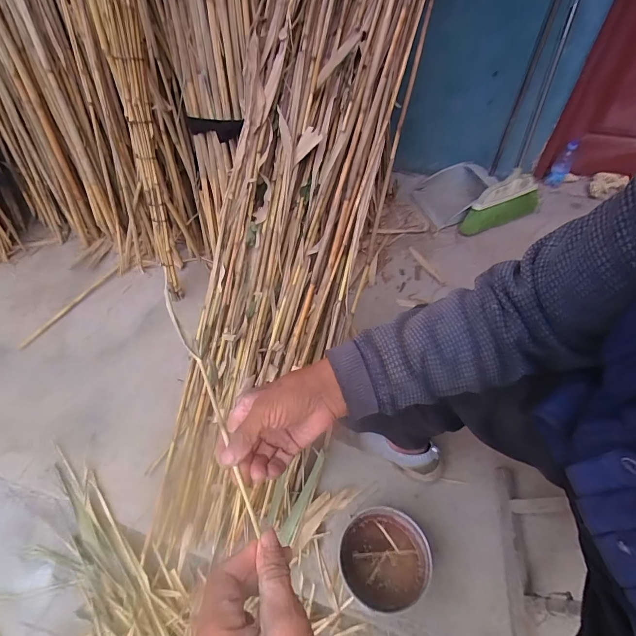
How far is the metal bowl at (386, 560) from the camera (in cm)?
69.6
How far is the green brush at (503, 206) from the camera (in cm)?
130.0
